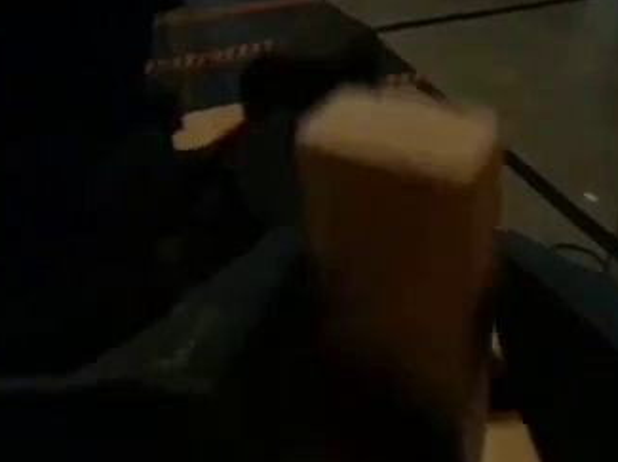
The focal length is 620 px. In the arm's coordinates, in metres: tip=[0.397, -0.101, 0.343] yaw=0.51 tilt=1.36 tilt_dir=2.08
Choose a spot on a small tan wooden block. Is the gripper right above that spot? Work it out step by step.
Small tan wooden block: pixel (398, 153)
Where the gripper would land: (404, 251)
Offset right in the picture ≈ -0.003 m
Offset up in the picture ≈ -0.012 m, after correcting for the viewing angle (in raw pixels, the point is above the landing spot)
Picture right, in the arm's axes = (cos(yaw), sin(yaw)) = (cos(0.51), sin(0.51)) = (0.873, 0.488)
Picture up, in the arm's axes = (-sin(yaw), cos(yaw)) = (-0.488, 0.873)
Move = offset right × picture right + offset up × picture up = -0.003 × (0.873, 0.488) + (-0.012) × (-0.488, 0.873) = (0.003, -0.012) m
Goal = tip + move = (0.397, -0.101) + (0.003, -0.012) = (0.400, -0.113) m
Length of the move = √(0.003² + (-0.012)²) = 0.012 m
Lined up (within 0.02 m)? 0.012 < 0.02, so yes
